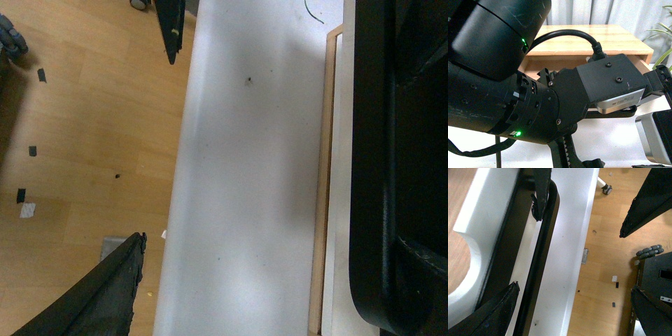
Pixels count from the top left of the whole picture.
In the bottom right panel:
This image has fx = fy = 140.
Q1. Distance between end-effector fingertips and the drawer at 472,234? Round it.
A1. My estimate: 0.07 m.

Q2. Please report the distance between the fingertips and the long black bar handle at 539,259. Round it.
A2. Approximately 0.03 m.

